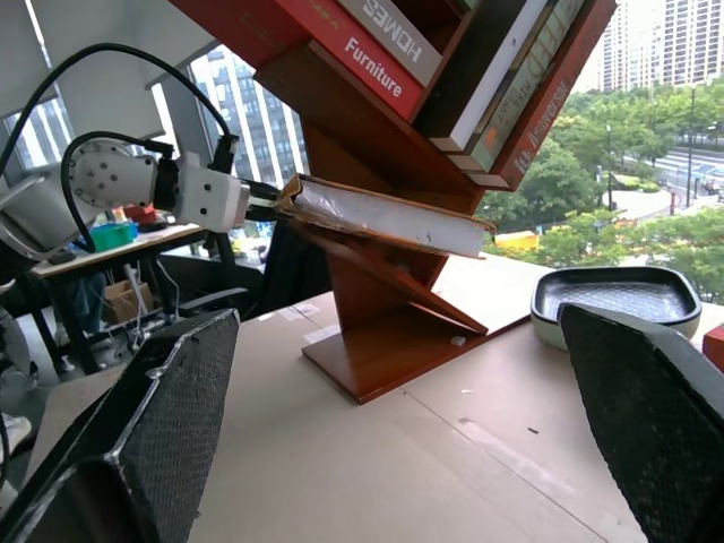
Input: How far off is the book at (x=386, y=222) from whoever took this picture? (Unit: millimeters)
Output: 404
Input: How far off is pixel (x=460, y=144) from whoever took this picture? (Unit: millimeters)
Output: 412
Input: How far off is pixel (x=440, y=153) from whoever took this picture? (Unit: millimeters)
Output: 443
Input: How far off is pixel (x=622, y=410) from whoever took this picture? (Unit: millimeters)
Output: 77
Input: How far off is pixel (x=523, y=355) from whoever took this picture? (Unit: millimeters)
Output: 480
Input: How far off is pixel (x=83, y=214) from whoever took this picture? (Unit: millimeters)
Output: 386
